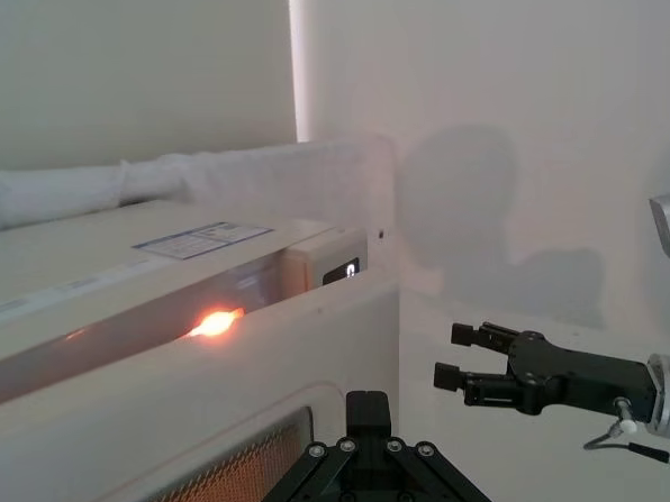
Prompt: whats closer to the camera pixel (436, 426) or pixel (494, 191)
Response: pixel (436, 426)

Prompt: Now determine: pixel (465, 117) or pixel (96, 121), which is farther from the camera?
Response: pixel (465, 117)

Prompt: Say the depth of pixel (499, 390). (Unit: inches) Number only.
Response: 12.3

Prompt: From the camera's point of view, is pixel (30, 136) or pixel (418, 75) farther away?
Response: pixel (418, 75)

